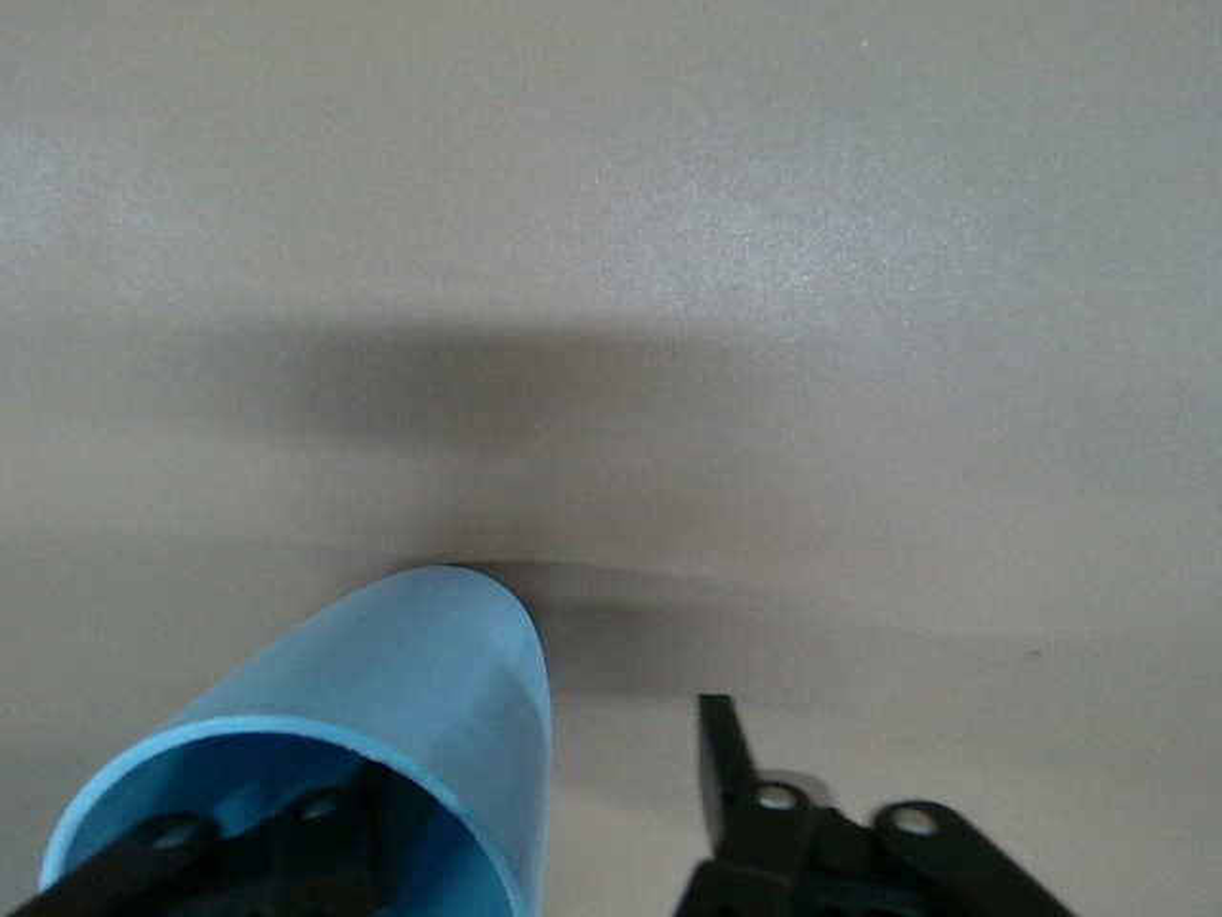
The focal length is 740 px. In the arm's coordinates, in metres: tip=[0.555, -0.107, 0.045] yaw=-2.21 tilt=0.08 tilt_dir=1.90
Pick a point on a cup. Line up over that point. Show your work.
Cup: pixel (411, 717)
Where the gripper would land: (567, 730)
Gap right in the picture: about -0.021 m
Gap up in the picture: about 0.024 m
Picture right, in the arm's axes = (cos(yaw), sin(yaw)) = (cos(-2.21), sin(-2.21)) = (-0.597, -0.803)
Picture up, in the arm's axes = (-sin(yaw), cos(yaw)) = (0.803, -0.597)
Move = gap right * picture right + gap up * picture up = -0.021 * (-0.597, -0.803) + 0.024 * (0.803, -0.597) = (0.032, 0.003) m
Goal = tip + move = (0.555, -0.107) + (0.032, 0.003) = (0.587, -0.104) m
Length of the move = sqrt(0.032^2 + 0.003^2) = 0.032 m
Lined up before moving (within 0.02 m)? 0.032 >= 0.02, so no
